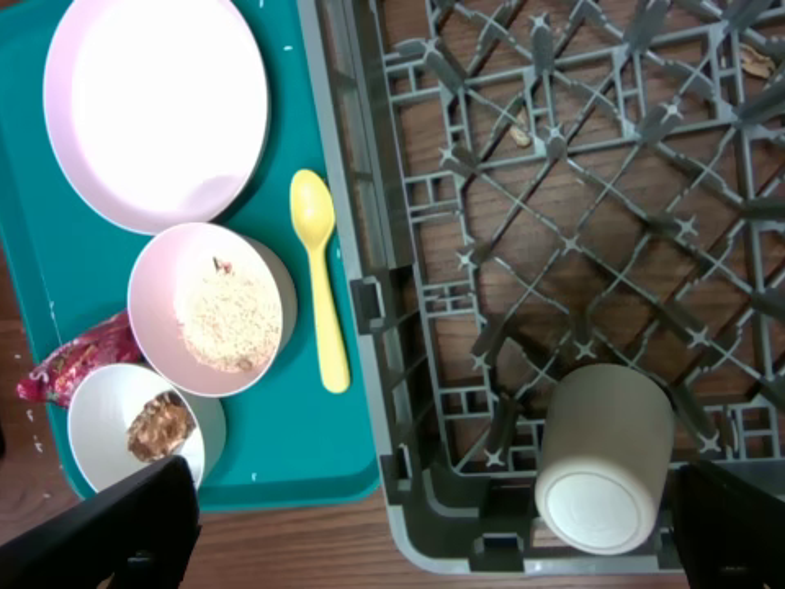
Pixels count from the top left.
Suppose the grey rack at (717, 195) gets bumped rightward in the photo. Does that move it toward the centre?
No
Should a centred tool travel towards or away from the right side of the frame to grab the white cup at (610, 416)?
Towards
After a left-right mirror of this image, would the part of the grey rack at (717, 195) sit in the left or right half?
Left
